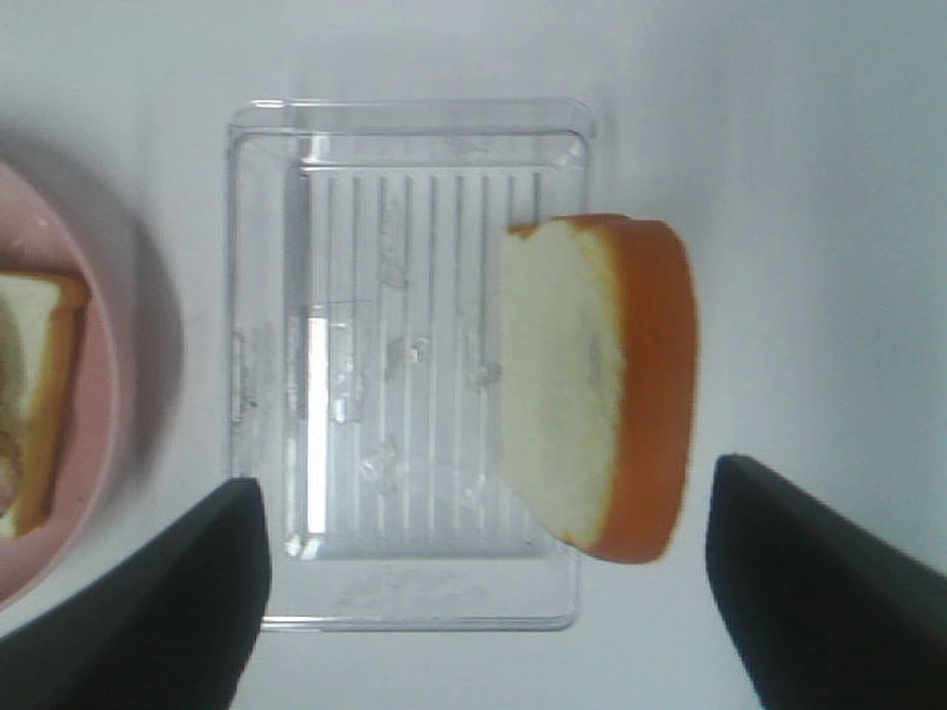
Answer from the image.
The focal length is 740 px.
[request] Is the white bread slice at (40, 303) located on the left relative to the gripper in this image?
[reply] yep
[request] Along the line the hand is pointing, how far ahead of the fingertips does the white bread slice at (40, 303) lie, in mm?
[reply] 186 mm
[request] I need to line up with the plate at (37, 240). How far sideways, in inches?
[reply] 7.0 in to the left
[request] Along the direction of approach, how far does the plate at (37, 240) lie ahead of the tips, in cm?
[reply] 20.8 cm
